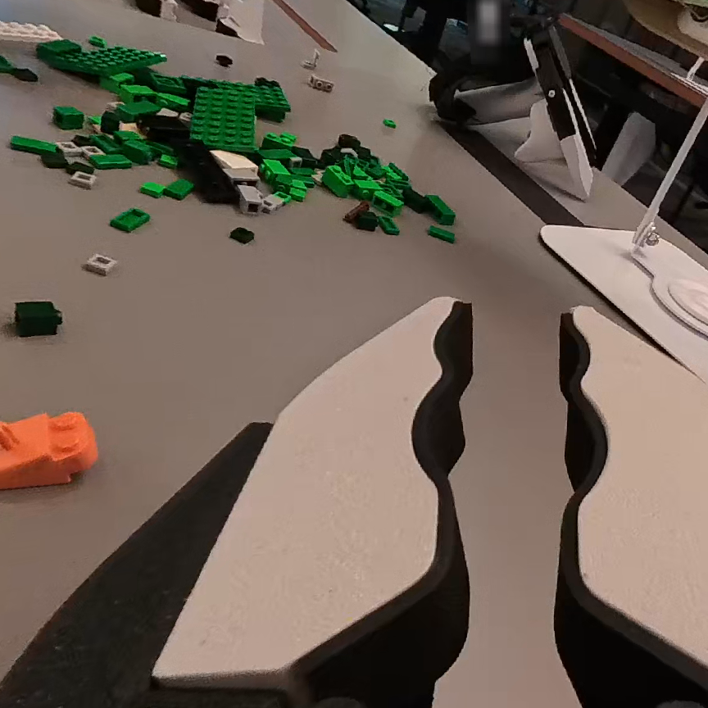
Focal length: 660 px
Q1. By what amount is the point at <607, 165> deeper than the point at <67, 77>? Measure in mm. Leave out the unit.
A1. 2035

Q2. By what amount is the point at <626, 62> deeper than the point at <606, 264>? Measure in mm. Leave out the unit.
A2. 1356

Q3. By what amount is the point at <358, 220> deeper than the point at <82, 192>? Measure in mm. Leave out the unit.
A3. 52

